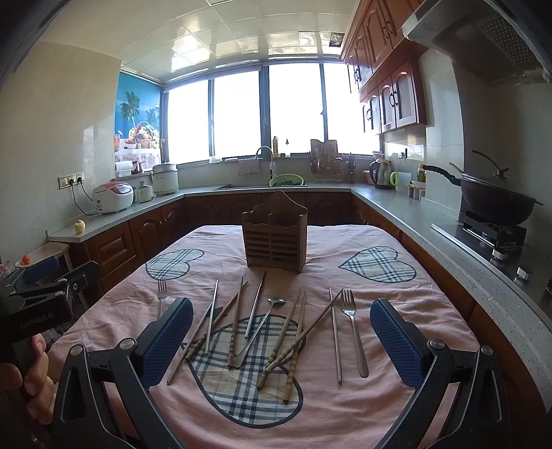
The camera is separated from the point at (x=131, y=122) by 1.52 meters.
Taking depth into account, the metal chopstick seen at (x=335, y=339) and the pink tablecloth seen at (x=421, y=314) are 0.18 meters apart.
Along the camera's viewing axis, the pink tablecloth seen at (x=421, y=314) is 0.32 meters out.
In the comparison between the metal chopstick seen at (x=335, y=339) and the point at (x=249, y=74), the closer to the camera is the metal chopstick seen at (x=335, y=339).
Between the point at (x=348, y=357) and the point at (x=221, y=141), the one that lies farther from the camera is the point at (x=221, y=141).
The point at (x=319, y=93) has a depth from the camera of 2.00 meters.
